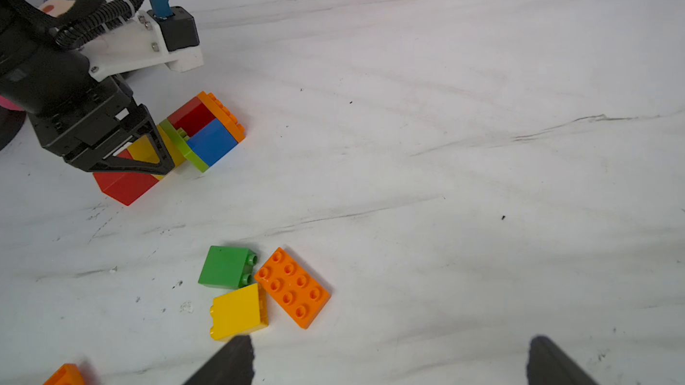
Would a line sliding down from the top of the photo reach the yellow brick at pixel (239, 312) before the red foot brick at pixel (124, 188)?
No.
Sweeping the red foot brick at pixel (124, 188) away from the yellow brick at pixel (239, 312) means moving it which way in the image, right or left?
Left.
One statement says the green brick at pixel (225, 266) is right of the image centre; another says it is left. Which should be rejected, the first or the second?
The first.
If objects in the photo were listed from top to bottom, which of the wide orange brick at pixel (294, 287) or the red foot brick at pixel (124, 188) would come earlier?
The red foot brick.
